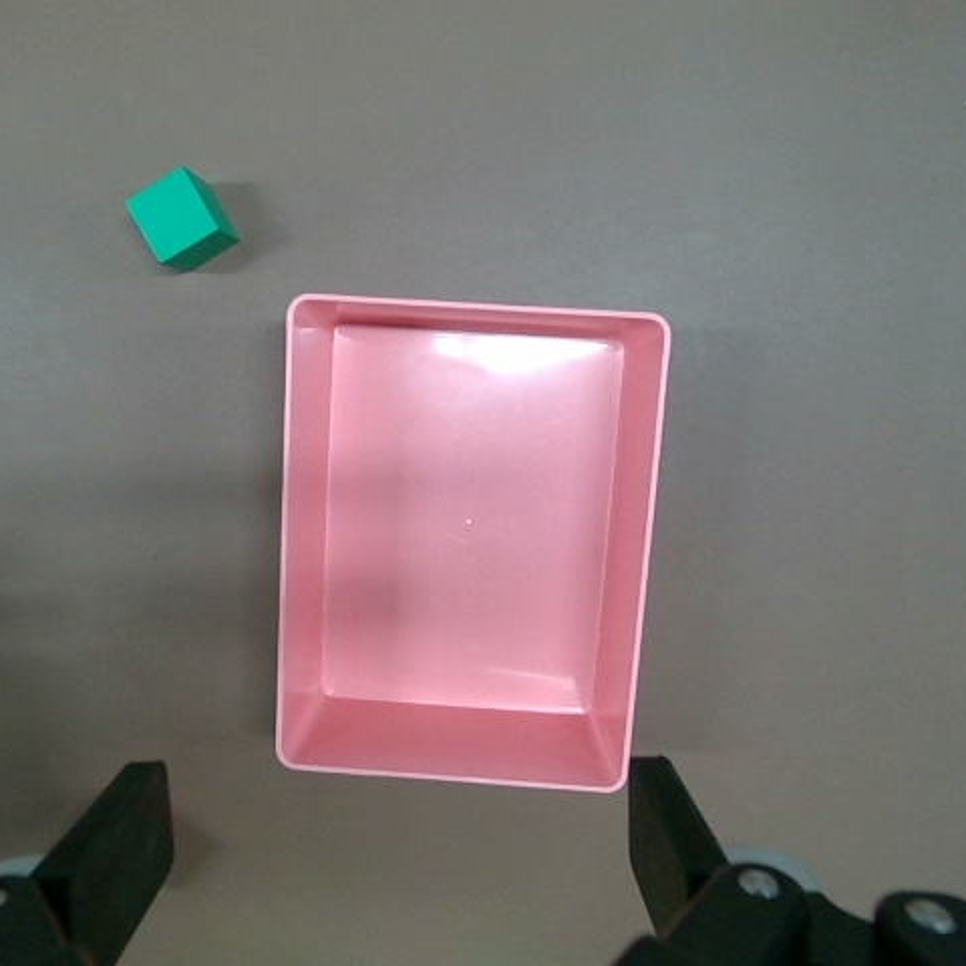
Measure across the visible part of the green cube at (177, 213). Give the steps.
Physical size ≈ 6.5 cm
Edge pixels: (157, 179), (207, 262)
Size in pixels = sqrt((207 - 157)^2 + (262 - 179)^2) = 97 px
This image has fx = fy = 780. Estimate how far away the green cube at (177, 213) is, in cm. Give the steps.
Distance = focal length * physical size / size in pixels = 780 * 6.5 / 97 = 52.3 cm
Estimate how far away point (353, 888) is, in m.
0.660
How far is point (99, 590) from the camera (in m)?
0.633
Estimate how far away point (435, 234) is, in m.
0.584
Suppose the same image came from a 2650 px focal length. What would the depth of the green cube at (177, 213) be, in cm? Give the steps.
Distance = focal length * physical size / size in pixels = 2650 * 6.5 / 97 = 177.6 cm
